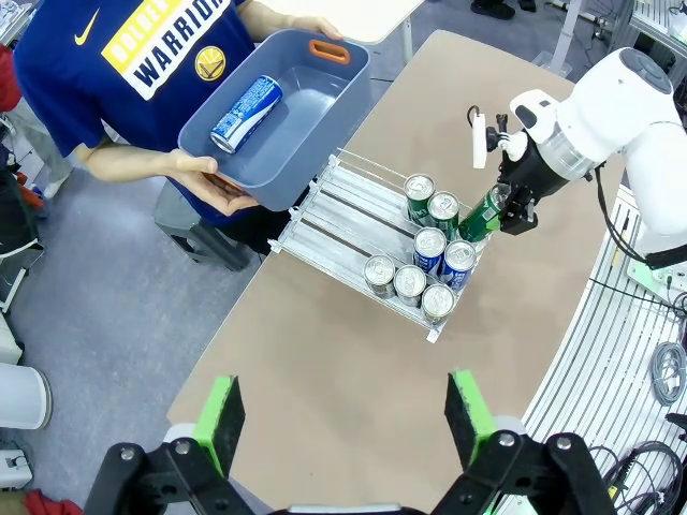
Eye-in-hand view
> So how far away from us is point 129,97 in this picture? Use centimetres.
Close to 52.4 centimetres.
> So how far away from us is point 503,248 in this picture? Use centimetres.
Close to 71.7 centimetres.
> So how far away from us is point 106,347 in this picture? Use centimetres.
Close to 173.0 centimetres.
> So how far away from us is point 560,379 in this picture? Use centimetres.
Close to 73.9 centimetres.
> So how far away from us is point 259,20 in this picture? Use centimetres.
Close to 64.0 centimetres.
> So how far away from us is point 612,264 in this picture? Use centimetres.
Close to 78.7 centimetres.
